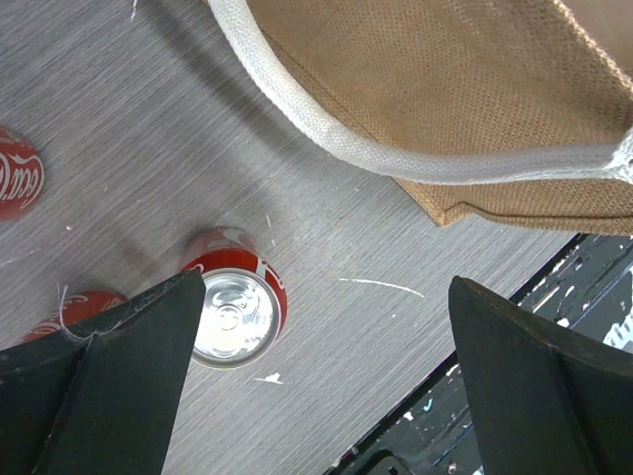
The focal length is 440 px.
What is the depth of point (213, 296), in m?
0.22
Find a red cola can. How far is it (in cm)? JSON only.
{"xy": [9, 164], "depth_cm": 23.3}
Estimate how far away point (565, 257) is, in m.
0.41
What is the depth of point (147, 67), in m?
0.30
